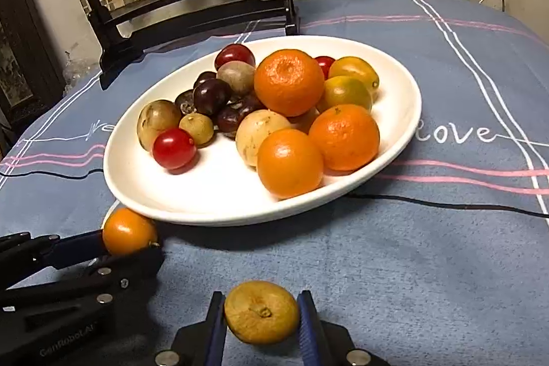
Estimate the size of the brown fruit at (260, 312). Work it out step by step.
True span ≈ 2.6 cm
Edges: (225, 312), (298, 312)
Span in pixels = 298 − 225 = 73 px
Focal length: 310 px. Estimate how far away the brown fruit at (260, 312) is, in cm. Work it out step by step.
Distance = focal length × true span / span in pixels = 310 × 2.6 / 73 = 11.0 cm
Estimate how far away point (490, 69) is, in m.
0.224
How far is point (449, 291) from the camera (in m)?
0.127
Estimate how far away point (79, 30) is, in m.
1.081
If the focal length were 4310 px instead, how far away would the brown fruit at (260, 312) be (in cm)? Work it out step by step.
Distance = focal length × true span / span in pixels = 4310 × 2.6 / 73 = 153.5 cm
